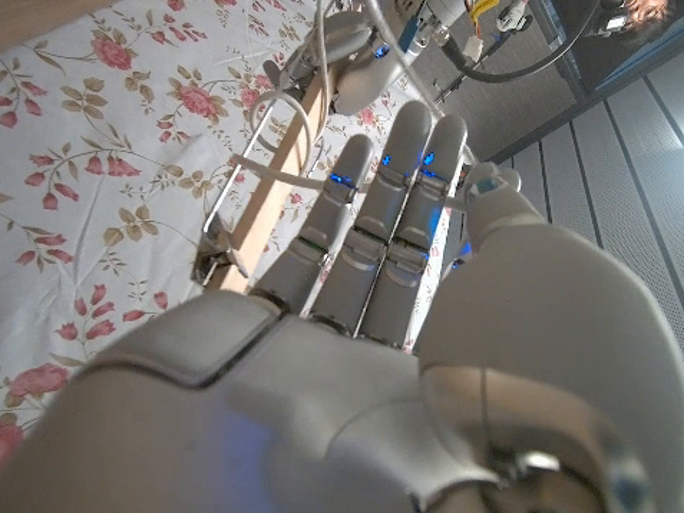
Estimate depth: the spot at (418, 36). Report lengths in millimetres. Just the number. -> 306
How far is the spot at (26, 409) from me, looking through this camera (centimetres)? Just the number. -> 37.6
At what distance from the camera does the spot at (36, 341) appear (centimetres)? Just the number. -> 39.7
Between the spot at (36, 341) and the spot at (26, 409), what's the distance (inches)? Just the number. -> 2.5
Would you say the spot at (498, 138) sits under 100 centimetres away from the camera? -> No
